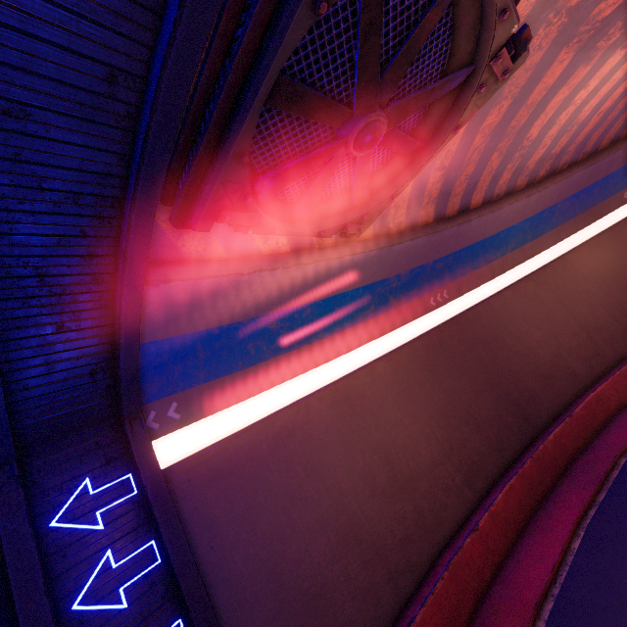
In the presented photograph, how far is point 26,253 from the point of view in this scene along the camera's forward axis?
4707 millimetres

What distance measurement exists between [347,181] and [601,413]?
16.5 metres

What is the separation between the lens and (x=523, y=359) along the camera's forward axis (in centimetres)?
1583

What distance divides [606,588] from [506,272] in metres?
14.6

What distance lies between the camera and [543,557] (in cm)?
948

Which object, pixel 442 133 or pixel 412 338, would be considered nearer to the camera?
pixel 442 133

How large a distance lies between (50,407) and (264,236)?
5.93 meters

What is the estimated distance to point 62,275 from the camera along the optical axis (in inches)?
206

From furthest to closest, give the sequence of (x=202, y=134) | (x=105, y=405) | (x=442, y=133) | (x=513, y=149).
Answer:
(x=513, y=149) > (x=442, y=133) > (x=105, y=405) > (x=202, y=134)

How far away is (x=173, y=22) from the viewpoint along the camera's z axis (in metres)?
3.42

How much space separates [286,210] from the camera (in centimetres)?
748

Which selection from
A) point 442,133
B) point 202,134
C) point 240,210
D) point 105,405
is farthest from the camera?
point 442,133

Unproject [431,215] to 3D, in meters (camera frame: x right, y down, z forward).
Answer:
(5.02, -4.19, 13.33)

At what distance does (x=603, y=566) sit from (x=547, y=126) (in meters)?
15.0

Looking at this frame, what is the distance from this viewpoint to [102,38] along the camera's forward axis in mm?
3463

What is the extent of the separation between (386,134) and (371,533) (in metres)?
10.8

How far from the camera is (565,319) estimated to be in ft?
57.1

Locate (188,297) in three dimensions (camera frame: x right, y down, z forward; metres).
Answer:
(-2.96, -0.38, 7.43)

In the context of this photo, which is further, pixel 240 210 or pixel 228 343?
pixel 228 343

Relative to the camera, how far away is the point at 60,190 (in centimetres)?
443

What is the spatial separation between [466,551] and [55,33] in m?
14.4

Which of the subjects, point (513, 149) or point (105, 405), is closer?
point (105, 405)

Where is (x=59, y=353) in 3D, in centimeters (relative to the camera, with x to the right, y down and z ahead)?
(-475, 74, 585)
